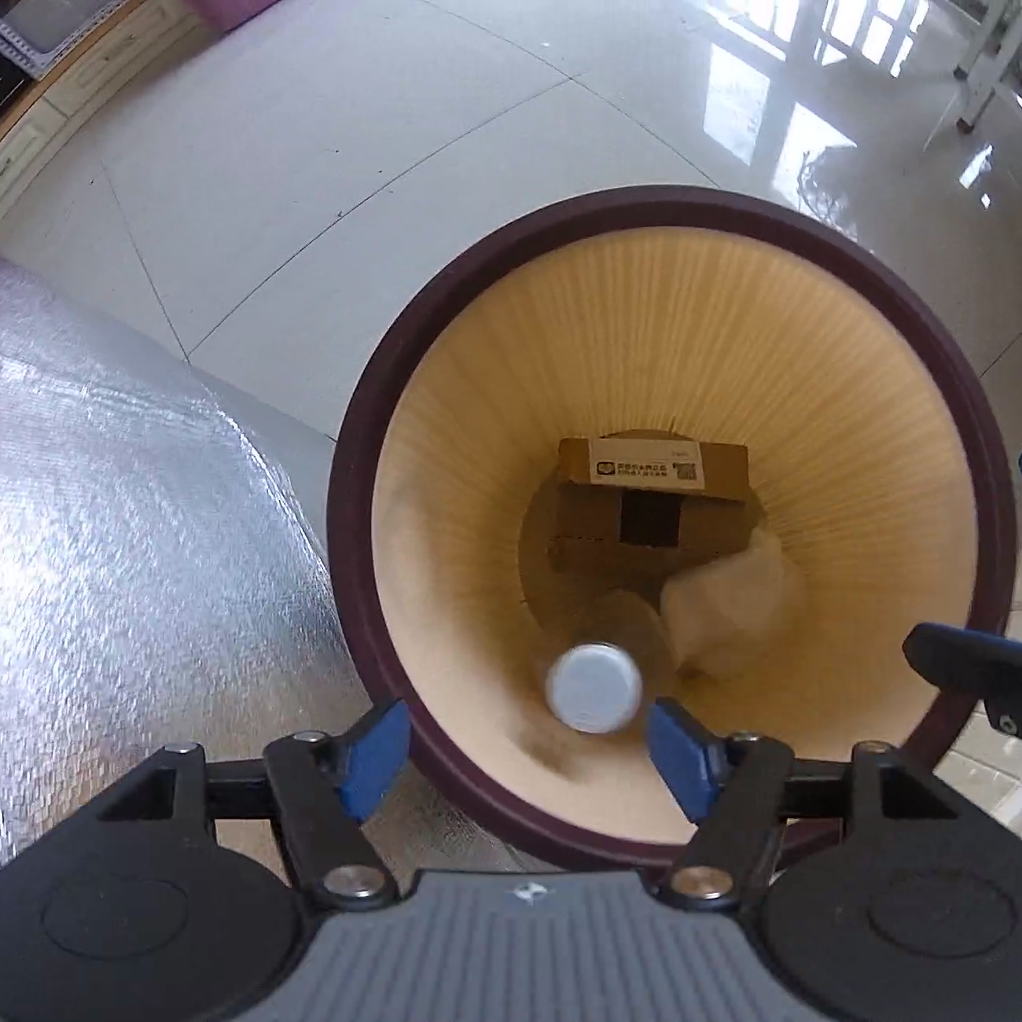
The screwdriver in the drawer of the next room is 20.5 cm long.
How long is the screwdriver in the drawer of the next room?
The screwdriver is 20.5 cm long.
Determine whether the white cap at pixel (593, 686) is narrower than 0.02 metres. Reply YES or NO.
NO
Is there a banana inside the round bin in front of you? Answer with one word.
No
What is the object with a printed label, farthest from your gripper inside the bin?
A brown cardboard box
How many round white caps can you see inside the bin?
There is one round white cap inside the bin.
